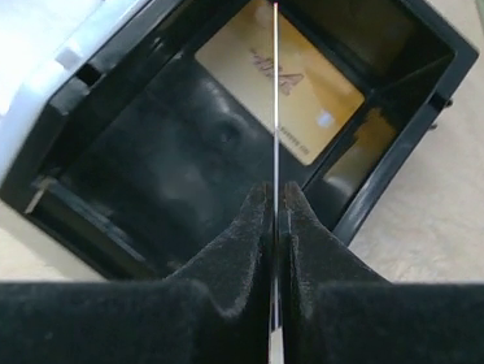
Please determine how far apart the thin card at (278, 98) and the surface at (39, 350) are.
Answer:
About 25.1 cm
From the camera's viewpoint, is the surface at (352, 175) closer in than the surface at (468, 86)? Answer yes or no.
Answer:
Yes
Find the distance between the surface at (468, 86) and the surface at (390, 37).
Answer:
About 9.8 cm
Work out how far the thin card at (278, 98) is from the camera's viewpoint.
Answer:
About 27.6 cm
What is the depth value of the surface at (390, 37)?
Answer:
About 24.0 cm
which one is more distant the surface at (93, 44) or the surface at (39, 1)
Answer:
The surface at (39, 1)
